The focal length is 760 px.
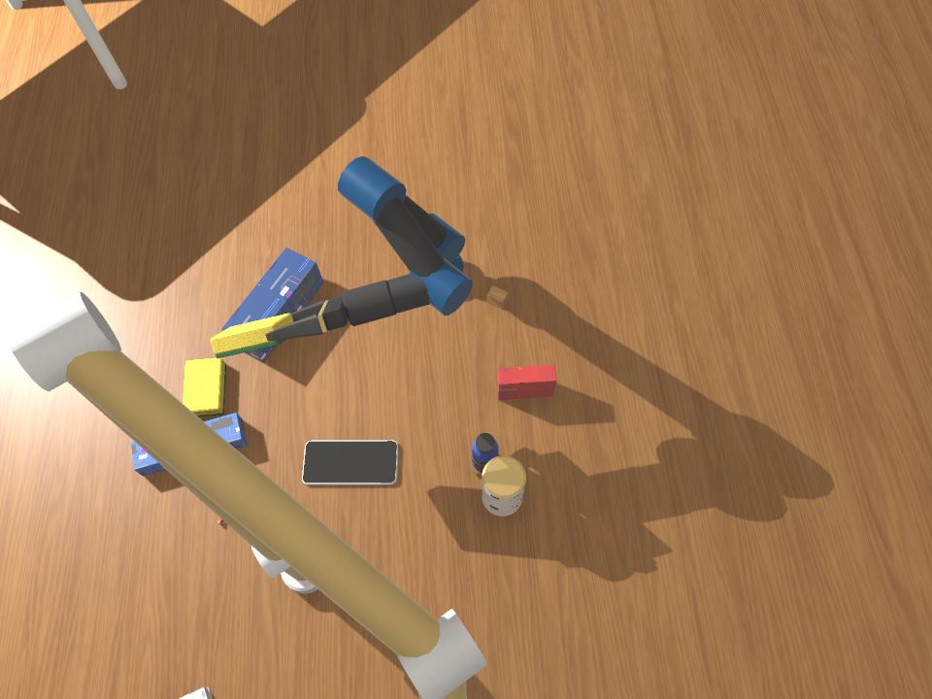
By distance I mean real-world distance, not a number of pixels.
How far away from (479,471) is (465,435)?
6.7 cm

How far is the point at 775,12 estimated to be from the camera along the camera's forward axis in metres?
1.692

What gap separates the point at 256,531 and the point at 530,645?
26.97 inches

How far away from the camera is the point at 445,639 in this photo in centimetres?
61.1

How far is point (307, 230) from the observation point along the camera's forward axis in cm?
146.8

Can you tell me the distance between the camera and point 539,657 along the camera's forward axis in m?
1.135

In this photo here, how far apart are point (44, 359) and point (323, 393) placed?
783mm

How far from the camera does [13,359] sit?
136.2 centimetres

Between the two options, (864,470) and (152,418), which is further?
(864,470)

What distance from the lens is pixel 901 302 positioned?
1377 millimetres

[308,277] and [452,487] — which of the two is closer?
[452,487]

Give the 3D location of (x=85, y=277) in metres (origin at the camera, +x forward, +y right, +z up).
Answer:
(1.433, -0.717, 0.136)

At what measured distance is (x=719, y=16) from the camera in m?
1.689

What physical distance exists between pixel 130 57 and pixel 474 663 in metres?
1.574

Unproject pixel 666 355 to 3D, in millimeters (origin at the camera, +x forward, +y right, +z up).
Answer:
(1341, 354, -11)

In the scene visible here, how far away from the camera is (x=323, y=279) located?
142.1 cm

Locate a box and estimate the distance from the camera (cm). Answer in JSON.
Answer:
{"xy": [526, 382], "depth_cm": 124.8}
